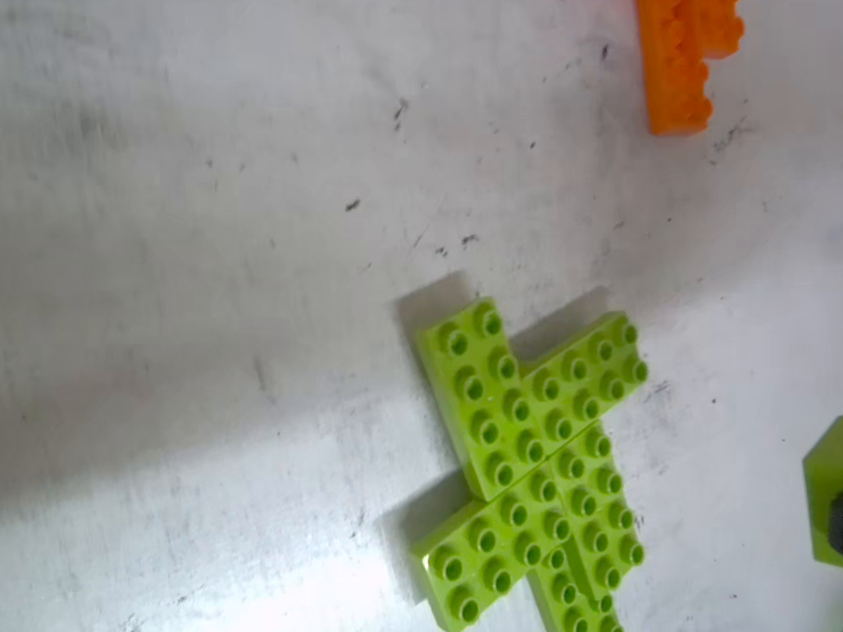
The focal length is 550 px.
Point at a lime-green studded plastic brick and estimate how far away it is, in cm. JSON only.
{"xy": [584, 378], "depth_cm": 21.6}
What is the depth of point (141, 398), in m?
0.16
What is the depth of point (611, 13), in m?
0.25
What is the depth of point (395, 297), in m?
0.20
